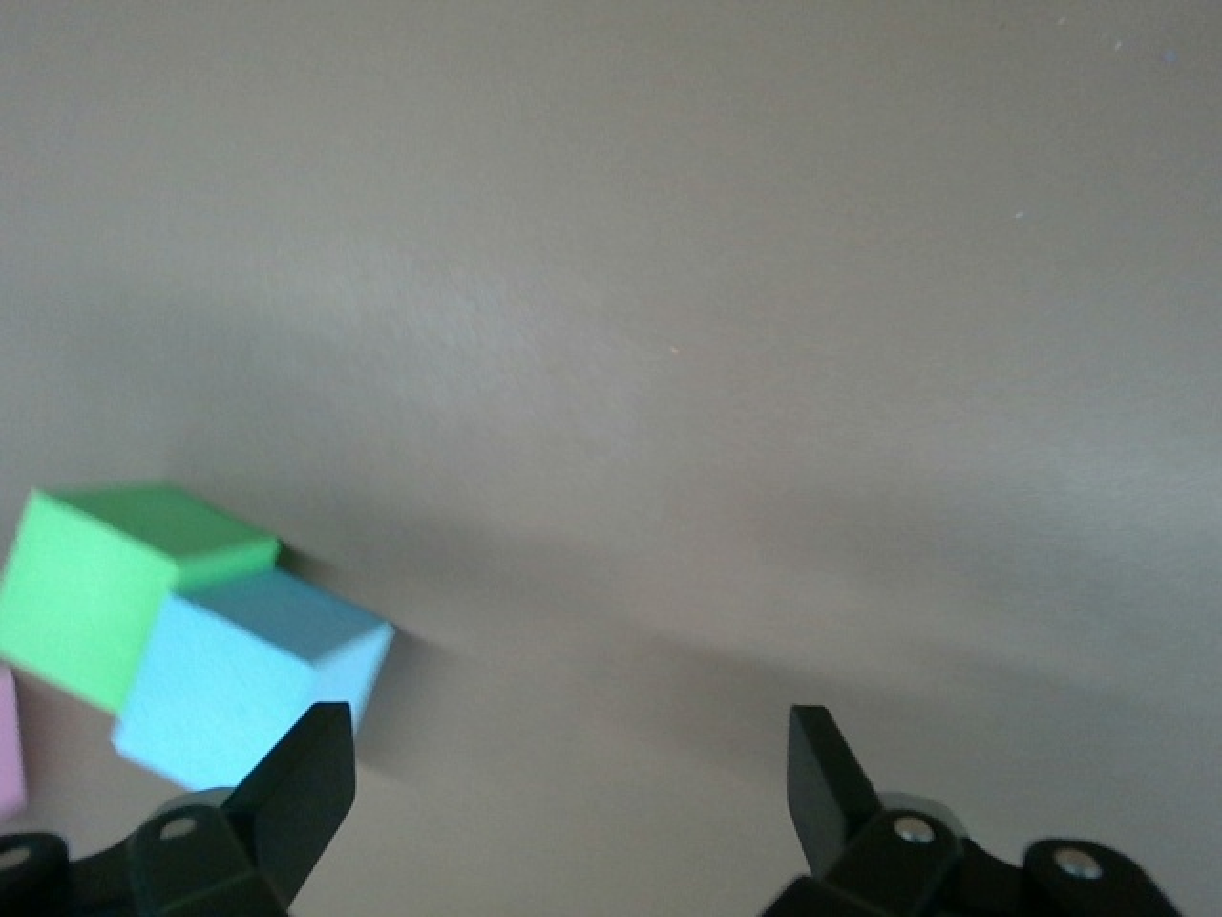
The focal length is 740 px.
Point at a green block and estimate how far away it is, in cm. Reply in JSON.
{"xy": [100, 558], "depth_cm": 25.4}
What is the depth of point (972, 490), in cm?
26.9
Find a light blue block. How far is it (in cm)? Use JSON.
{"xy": [256, 648], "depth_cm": 24.5}
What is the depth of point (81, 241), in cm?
31.6
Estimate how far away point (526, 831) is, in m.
0.298
